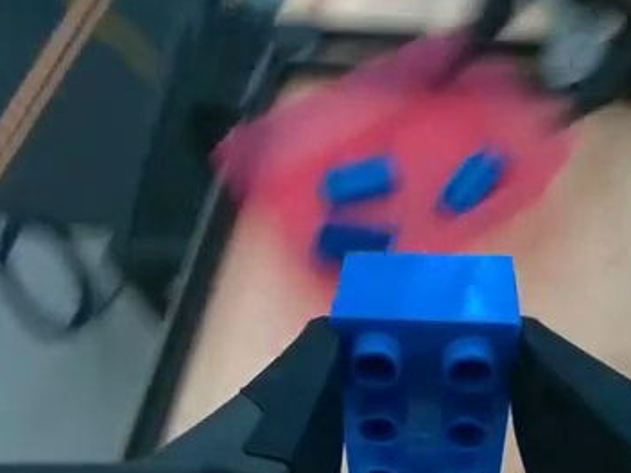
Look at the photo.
Say whether the point at (x=309, y=382) sits closer to the lens than the point at (x=508, y=235) does.
Yes.
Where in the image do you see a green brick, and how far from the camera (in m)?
I can't find the green brick in this picture.
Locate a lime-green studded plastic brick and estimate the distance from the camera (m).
No lime-green studded plastic brick in view, so I can't say.
Is it the point at (x=334, y=11) or the point at (x=526, y=190) that's closer to the camera? Answer in a sentence.
That's the point at (x=526, y=190).
